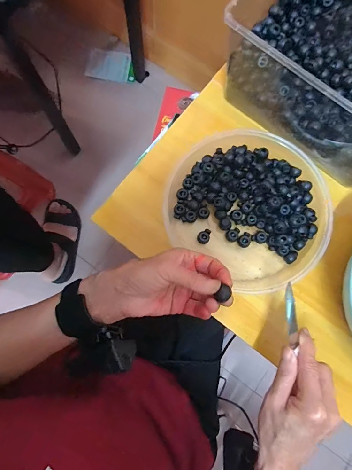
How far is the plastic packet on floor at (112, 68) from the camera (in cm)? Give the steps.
Edges: (84, 70), (134, 79)
True size ≈ 18.1 cm
Apparent size = √((134 - 84)² + (79 - 70)²) = 51 px
Focal length ≈ 290 px
Distance from the camera = focal length · true size / apparent size = 290 · 18.1 / 51 = 102.9 cm
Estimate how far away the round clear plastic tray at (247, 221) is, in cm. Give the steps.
Edges: (163, 211), (332, 211)
True size ≈ 24.3 cm
Apparent size = 332 - 163 = 169 px
Distance from the camera = focal length · true size / apparent size = 290 · 24.3 / 169 = 41.7 cm
